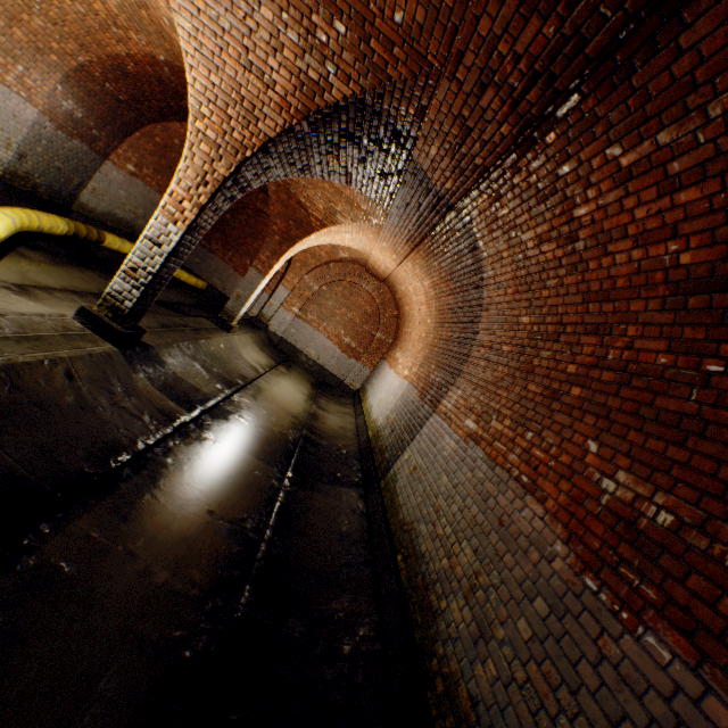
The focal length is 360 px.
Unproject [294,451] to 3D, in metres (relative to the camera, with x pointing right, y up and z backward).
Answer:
(-1.36, -1.69, -7.08)

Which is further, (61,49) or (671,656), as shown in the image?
(61,49)

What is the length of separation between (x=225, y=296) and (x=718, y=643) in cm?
1583

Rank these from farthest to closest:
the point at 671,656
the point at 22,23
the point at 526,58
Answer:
the point at 22,23
the point at 526,58
the point at 671,656

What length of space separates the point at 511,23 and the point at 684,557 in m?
3.26

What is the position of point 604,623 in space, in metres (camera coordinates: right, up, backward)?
(1.34, -1.45, -2.03)

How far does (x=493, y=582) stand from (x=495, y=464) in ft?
3.92

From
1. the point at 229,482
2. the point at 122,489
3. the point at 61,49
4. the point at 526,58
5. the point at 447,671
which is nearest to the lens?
the point at 526,58

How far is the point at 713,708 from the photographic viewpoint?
4.90ft

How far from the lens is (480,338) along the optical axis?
18.7ft

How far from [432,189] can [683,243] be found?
323 cm

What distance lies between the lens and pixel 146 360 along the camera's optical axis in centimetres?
546

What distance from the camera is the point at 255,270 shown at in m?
9.81

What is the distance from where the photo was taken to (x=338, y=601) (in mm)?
3707

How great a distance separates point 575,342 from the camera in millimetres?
3396

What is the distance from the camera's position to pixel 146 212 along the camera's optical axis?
39.8 ft

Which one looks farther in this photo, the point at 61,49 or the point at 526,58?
the point at 61,49

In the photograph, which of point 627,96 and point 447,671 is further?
point 447,671

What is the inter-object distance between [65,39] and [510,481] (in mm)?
10331

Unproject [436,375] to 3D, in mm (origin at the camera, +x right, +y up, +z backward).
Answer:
(1437, -238, -7242)

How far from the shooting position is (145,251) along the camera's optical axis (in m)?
4.91

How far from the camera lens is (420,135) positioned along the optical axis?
400cm

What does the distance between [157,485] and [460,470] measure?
11.1 feet
